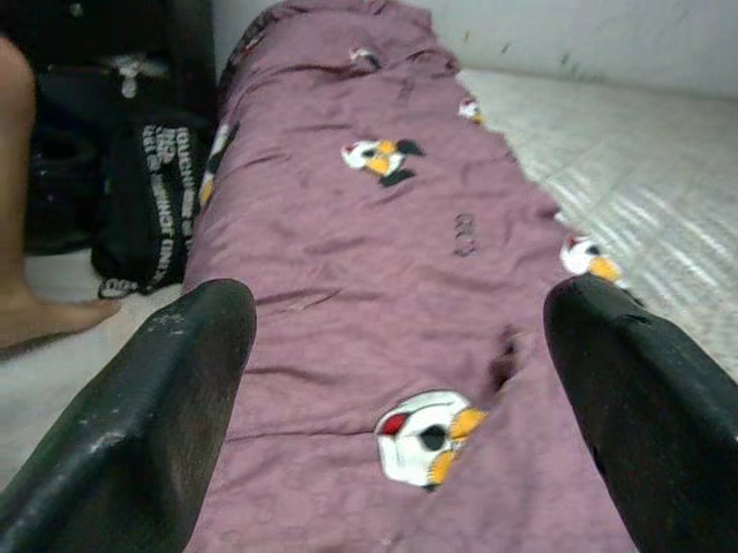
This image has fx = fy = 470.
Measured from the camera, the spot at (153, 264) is 96 centimeters away.
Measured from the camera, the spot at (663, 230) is 67 centimeters away.
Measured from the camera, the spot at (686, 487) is 6 centimeters away.
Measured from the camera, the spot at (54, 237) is 101 centimeters away.
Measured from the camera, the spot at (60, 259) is 102 centimeters away.
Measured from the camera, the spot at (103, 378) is 6 centimeters away.
